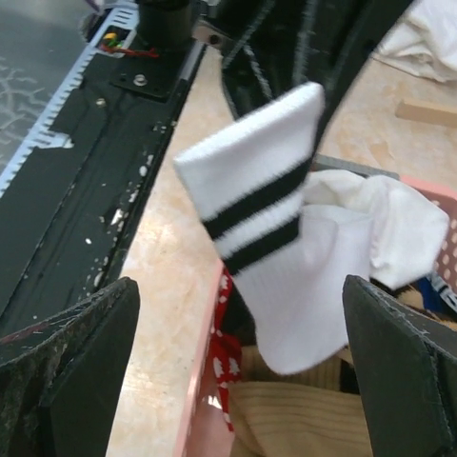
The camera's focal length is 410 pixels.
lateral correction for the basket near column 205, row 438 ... Left
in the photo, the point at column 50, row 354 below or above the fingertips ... Below
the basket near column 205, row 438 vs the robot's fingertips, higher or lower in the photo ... Lower
